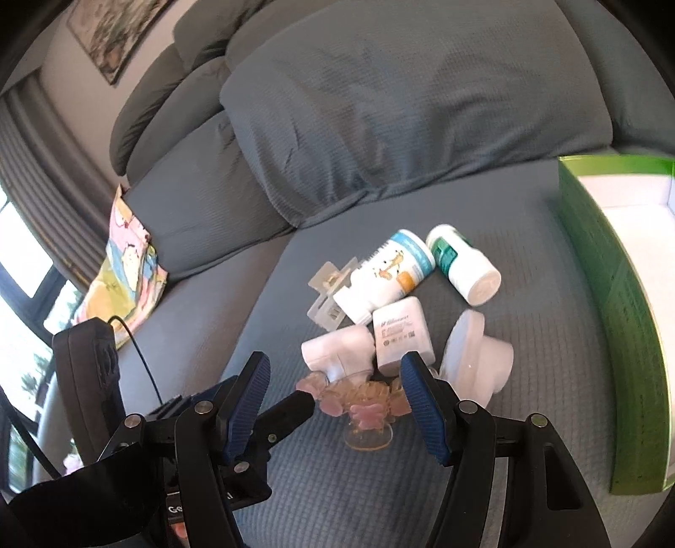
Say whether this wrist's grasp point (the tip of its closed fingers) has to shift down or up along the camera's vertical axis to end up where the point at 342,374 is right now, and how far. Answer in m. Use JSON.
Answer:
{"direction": "down", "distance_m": 0.030}

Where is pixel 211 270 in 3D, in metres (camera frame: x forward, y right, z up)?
(0.589, -0.302, 0.044)

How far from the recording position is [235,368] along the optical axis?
0.32 metres

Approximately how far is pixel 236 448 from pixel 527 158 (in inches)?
17.63

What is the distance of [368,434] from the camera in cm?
16.7

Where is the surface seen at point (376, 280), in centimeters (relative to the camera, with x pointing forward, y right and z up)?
(23.3, 3.7, 0.7)

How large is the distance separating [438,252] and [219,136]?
1.662 ft

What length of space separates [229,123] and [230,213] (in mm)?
204

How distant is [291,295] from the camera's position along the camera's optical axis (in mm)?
368

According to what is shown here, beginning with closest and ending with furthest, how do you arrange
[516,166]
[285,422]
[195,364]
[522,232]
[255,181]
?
[285,422], [522,232], [516,166], [195,364], [255,181]

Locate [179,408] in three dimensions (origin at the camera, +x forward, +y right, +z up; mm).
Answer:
(169, -127, -98)

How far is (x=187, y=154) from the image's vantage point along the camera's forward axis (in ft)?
1.59

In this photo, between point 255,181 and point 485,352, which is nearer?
point 485,352

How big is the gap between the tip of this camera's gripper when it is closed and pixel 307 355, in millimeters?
83

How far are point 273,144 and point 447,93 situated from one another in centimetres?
28.8

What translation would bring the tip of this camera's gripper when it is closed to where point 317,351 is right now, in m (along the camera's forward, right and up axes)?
(0.076, -0.015, -0.014)

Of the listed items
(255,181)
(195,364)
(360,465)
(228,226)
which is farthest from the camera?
(228,226)

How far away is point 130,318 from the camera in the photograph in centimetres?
66.9

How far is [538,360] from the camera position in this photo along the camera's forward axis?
0.15 meters

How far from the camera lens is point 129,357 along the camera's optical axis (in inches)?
21.64

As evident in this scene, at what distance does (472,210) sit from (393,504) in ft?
1.07

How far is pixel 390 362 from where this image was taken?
0.19m

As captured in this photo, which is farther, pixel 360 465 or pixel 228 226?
pixel 228 226

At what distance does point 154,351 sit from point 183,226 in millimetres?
304

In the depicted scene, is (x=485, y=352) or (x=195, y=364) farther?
(x=195, y=364)

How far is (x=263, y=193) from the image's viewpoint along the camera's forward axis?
47.3cm

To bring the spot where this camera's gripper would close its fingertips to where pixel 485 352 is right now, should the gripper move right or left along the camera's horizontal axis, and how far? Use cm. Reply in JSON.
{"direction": "right", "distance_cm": 8.8}
